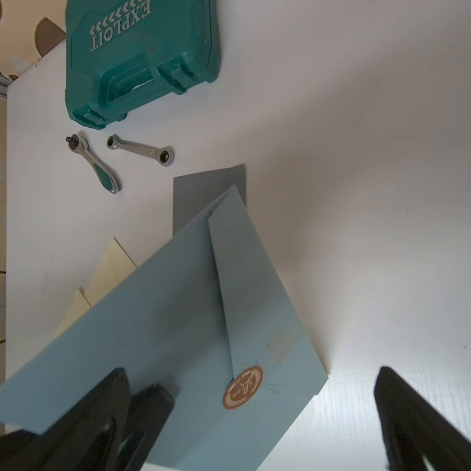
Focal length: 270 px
Would a 2 cm advance of the TCP along its approach vector fall short of the light blue envelope? Write 1 for yes and 0 for no. Answer: 1
Approach-axis distance from fingertips to the round seal, please. Measure in cm. Number only. Answer: 5.2
Am I to the right of the light blue envelope, meaning I should slide left? Write 1 for yes and 0 for no. Answer: 1
Can you confirm the jaws are lined up with the round seal to within 3.3 cm? Write 1 for yes and 0 for no. Answer: 0
